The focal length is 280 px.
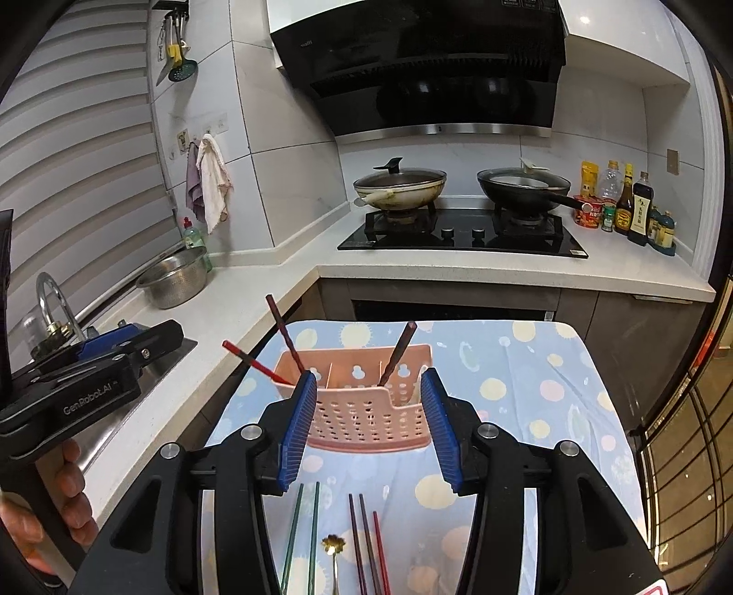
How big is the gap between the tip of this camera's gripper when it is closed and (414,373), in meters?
0.238

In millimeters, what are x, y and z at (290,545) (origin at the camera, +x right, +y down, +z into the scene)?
(-96, 293, 248)

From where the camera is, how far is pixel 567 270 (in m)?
0.574

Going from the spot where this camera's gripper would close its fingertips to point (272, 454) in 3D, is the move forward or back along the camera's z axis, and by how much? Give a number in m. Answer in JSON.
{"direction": "back", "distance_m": 0.059}

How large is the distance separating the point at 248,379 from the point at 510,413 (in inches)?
18.71

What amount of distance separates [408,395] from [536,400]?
8.44 inches

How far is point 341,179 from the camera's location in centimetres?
120.4

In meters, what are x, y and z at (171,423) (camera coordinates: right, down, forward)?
(-0.333, 0.196, 0.367)

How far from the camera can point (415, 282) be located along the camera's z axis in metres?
0.734

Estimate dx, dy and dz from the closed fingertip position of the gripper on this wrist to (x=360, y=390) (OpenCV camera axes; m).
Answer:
(-0.010, 0.049, 0.158)

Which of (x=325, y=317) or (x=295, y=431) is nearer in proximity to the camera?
(x=295, y=431)

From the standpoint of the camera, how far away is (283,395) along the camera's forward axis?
0.318 meters

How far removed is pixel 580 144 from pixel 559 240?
21.31 inches

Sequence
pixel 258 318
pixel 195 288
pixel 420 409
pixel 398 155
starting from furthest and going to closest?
pixel 398 155 > pixel 195 288 > pixel 258 318 > pixel 420 409

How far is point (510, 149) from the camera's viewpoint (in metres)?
0.904

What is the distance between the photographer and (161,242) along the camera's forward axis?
2.785 ft

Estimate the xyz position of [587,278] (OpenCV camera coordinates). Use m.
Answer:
(0.538, -0.073, 0.545)

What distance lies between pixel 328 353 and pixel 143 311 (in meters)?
0.827

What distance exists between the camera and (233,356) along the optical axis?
1.705 feet

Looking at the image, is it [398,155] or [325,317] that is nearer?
[325,317]

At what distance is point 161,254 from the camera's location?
0.854m

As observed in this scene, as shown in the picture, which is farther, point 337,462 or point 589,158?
point 589,158

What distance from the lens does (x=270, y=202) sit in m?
0.785

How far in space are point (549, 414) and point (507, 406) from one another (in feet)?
0.243

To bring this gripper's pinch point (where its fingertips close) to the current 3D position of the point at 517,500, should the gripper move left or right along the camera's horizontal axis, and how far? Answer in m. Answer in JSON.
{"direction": "right", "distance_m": 0.034}

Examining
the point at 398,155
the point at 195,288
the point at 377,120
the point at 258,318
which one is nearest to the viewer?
the point at 258,318

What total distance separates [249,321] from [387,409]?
41.0cm
